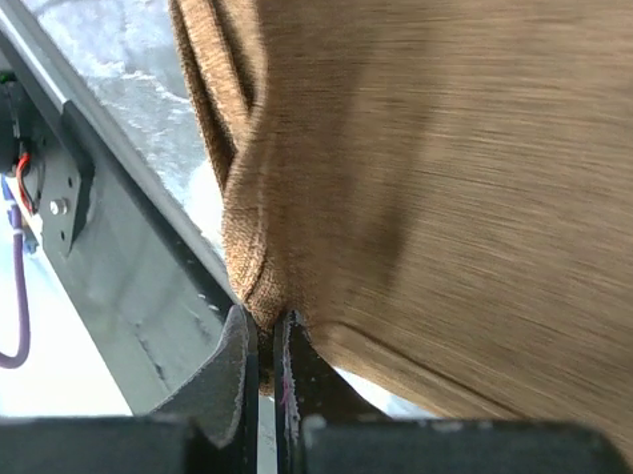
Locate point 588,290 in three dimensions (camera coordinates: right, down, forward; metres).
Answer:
(0.060, 0.012, 0.119)

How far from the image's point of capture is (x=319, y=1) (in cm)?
14.6

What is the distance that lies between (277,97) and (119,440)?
0.124 metres

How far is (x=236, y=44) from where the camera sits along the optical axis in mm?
147

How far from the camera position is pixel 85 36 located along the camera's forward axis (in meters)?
0.259

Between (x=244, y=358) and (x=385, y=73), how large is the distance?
0.288ft

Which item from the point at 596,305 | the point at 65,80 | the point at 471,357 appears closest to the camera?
the point at 596,305

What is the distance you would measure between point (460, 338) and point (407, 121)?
0.061 m

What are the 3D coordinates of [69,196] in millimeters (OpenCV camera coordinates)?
(-139, -23, 283)

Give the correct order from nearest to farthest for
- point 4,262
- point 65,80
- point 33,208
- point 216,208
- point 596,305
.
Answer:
point 596,305
point 216,208
point 65,80
point 33,208
point 4,262

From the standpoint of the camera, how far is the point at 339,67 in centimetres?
15.0

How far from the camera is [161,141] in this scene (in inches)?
8.81

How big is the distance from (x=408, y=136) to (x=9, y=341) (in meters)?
0.488

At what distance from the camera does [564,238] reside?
0.397ft

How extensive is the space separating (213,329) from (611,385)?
148 millimetres

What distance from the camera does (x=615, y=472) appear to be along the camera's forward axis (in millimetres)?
33

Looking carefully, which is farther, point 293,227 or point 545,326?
point 293,227

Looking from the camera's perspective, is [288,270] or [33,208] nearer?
[288,270]

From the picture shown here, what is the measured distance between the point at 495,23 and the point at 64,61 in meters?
0.251

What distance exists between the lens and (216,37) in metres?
0.148

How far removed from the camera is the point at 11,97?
0.305 m

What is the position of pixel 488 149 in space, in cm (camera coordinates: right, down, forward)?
(4.1, -2.1, 13.0)

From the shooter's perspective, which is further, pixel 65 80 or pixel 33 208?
pixel 33 208
